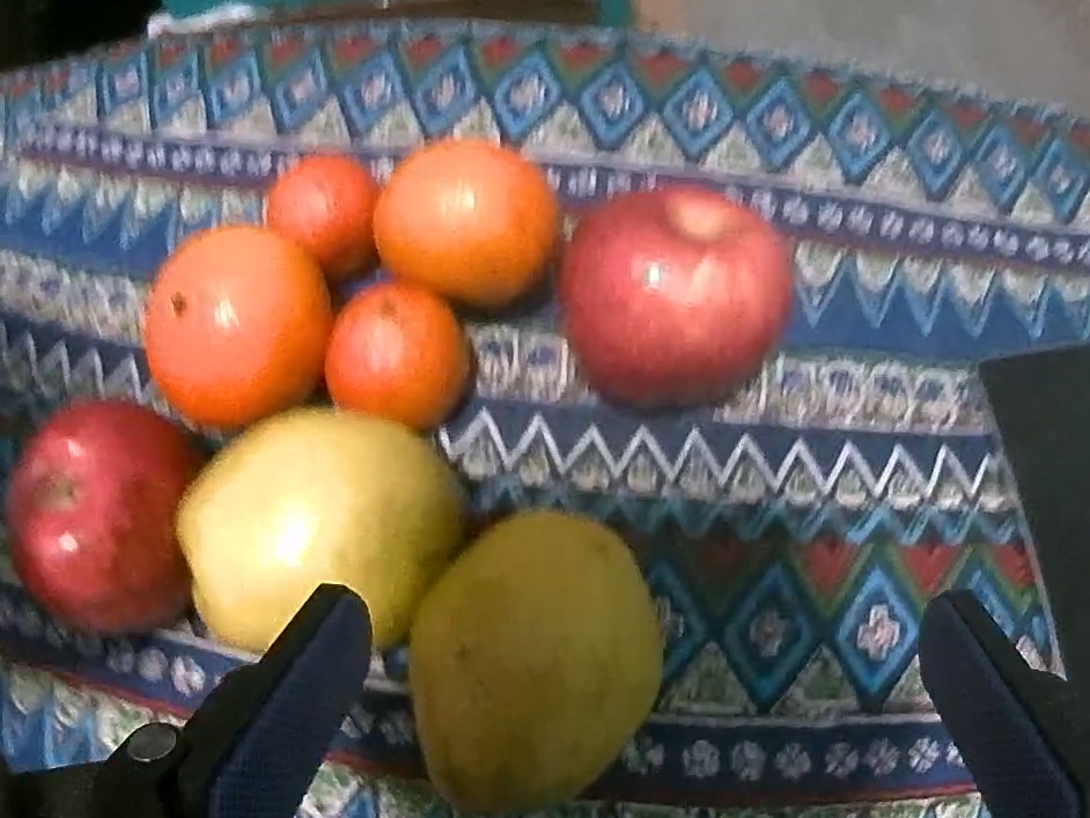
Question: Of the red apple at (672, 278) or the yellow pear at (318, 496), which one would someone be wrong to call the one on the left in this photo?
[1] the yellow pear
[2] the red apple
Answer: [2] the red apple

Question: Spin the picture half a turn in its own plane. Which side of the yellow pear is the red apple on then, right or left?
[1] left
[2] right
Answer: [1] left

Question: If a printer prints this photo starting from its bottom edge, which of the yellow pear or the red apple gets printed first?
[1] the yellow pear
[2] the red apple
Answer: [1] the yellow pear

